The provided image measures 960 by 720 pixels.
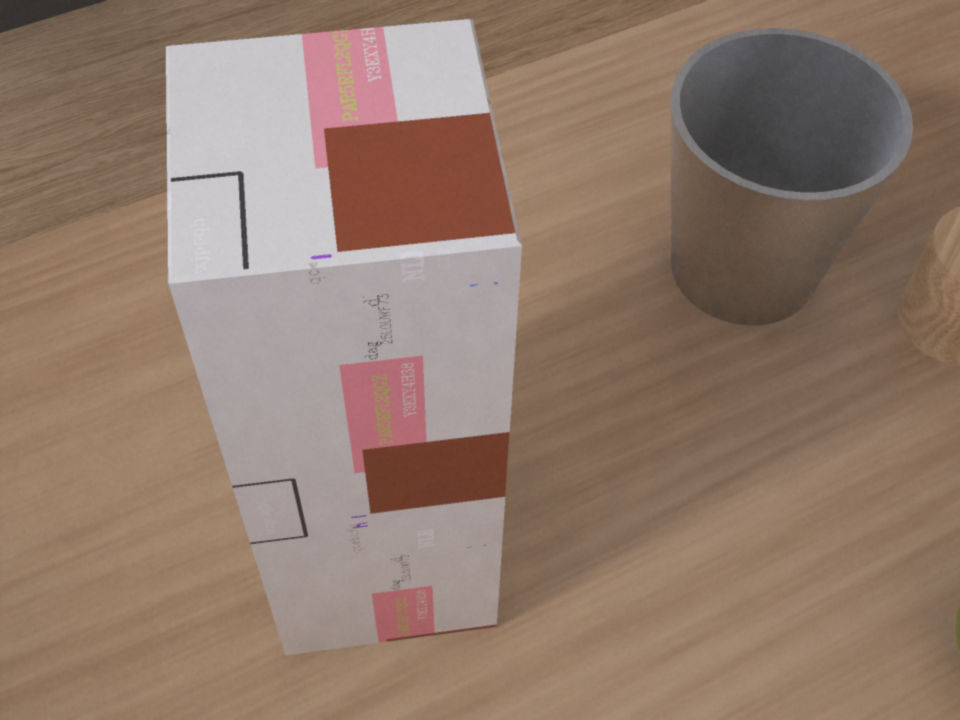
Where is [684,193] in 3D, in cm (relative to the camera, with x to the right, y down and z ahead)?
(6.9, -5.6, 41.9)

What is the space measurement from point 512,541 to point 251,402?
0.535ft

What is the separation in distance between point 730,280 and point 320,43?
0.213 meters

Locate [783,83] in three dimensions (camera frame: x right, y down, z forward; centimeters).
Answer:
(10.8, -9.9, 44.2)

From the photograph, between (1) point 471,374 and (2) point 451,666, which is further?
(2) point 451,666

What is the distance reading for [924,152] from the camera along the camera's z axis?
0.511 m

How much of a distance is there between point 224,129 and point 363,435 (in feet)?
0.250

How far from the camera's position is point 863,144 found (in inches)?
17.00

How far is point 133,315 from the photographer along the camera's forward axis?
0.459 meters

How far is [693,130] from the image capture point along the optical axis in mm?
442

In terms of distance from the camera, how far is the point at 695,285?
454mm

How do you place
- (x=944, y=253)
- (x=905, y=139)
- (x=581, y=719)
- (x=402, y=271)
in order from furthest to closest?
(x=944, y=253)
(x=905, y=139)
(x=581, y=719)
(x=402, y=271)

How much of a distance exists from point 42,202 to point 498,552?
4.730 ft

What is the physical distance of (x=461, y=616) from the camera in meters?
0.380

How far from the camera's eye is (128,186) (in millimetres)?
1657

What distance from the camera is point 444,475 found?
1.002ft

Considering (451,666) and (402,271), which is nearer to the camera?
(402,271)
